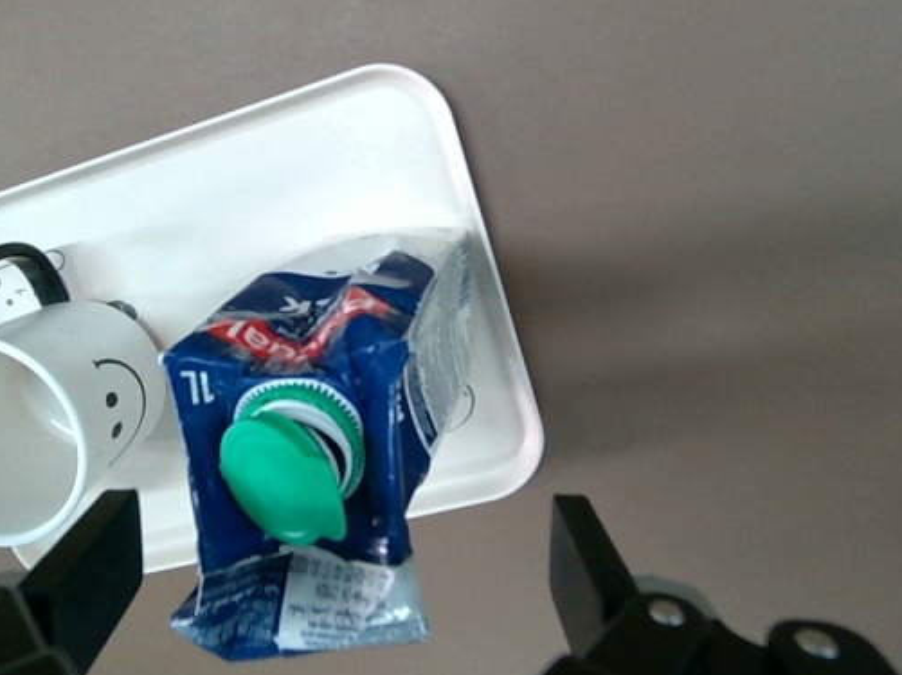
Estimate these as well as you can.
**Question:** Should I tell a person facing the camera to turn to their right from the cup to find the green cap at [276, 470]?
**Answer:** no

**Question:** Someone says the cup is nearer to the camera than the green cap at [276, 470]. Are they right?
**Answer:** no

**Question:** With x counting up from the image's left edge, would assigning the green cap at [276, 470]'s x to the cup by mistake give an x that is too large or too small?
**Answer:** too large

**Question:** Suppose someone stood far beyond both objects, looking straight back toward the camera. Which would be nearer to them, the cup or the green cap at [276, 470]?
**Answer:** the cup

